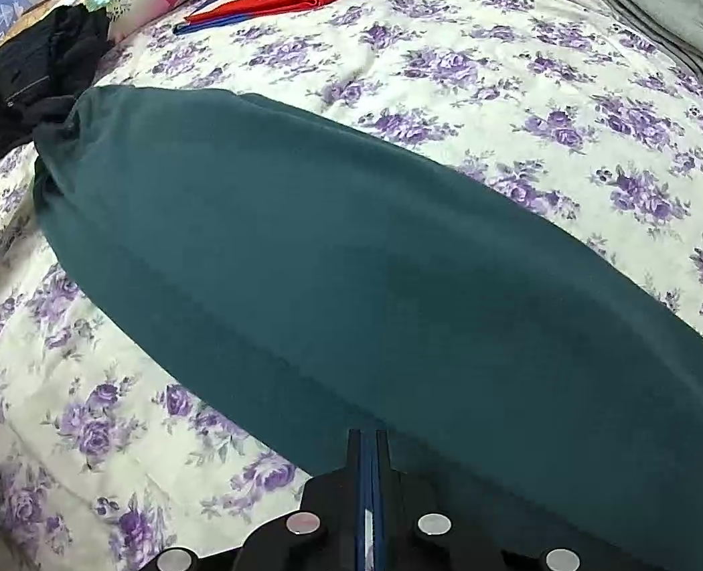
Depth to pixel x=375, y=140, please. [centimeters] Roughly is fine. 24 centimeters
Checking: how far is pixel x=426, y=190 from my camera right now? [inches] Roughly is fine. 9 inches
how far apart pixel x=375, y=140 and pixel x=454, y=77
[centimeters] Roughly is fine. 11 centimeters
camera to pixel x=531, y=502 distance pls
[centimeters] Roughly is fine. 13 centimeters
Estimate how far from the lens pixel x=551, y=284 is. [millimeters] 176 millimeters
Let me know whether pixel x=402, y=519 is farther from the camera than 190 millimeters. no
